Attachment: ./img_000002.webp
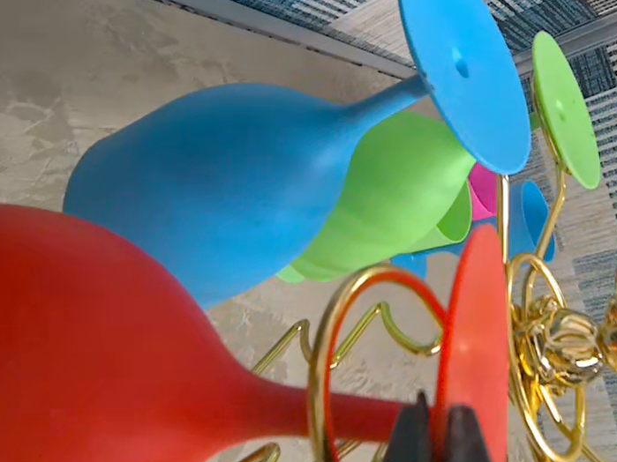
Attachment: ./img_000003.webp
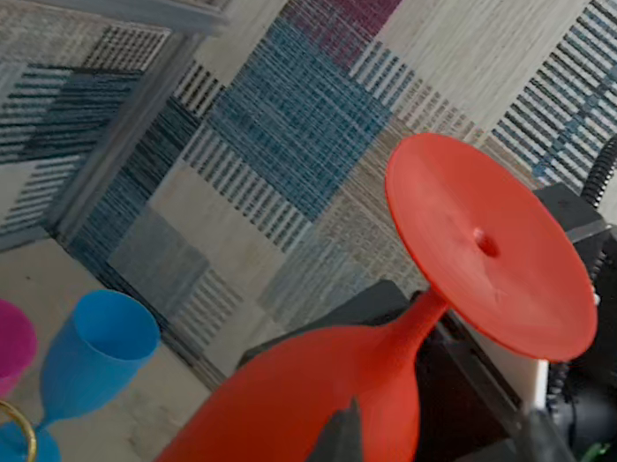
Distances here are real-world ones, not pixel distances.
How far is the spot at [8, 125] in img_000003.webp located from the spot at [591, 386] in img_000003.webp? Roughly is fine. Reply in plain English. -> Looks like 71 cm.
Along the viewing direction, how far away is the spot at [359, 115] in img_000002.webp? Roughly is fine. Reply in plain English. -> Looks like 22 cm.
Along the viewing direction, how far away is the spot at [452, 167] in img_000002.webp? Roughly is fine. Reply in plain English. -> Somewhere near 30 cm.
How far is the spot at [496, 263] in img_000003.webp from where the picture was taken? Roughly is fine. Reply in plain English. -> The camera is 17 cm from the spot at [496, 263] in img_000003.webp.
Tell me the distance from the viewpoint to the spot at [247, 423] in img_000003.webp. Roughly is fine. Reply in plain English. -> The depth is 21 cm.
